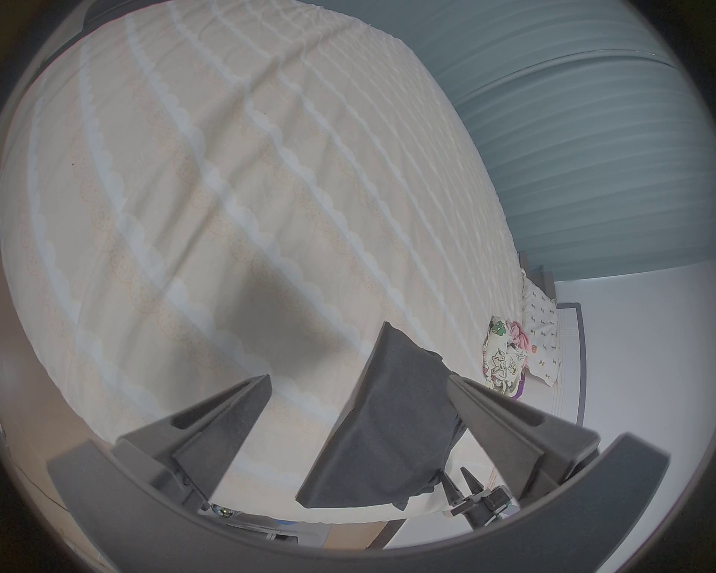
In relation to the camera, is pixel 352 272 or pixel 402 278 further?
pixel 402 278

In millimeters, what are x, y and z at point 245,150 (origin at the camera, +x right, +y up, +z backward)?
(-100, 122, -137)

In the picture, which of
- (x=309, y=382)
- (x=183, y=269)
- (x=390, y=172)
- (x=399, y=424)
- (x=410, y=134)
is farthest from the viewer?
(x=410, y=134)

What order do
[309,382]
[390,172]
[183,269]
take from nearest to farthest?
[183,269]
[309,382]
[390,172]

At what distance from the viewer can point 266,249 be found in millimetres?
148

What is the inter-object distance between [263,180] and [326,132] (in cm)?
11.3

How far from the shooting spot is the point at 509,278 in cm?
77.2

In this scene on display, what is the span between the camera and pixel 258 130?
14.3 cm

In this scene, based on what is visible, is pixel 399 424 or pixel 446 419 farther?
pixel 446 419

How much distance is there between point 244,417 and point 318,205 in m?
0.179

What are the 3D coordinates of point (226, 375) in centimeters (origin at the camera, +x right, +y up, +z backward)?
(-9.6, -6.5, -11.8)

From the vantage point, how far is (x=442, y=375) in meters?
0.267

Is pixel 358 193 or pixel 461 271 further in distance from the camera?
pixel 461 271

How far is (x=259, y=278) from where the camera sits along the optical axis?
142 millimetres

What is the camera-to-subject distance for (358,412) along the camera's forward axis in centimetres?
17.0

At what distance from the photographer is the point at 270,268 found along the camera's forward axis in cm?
14.9

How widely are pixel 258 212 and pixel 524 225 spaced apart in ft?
5.894

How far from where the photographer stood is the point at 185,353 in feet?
0.333

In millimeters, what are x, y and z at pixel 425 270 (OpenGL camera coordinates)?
(105, 25, -291)

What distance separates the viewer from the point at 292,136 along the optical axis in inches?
6.55

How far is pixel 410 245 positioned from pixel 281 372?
229 millimetres

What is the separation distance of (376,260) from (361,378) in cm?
13.3

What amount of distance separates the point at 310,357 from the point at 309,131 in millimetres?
239
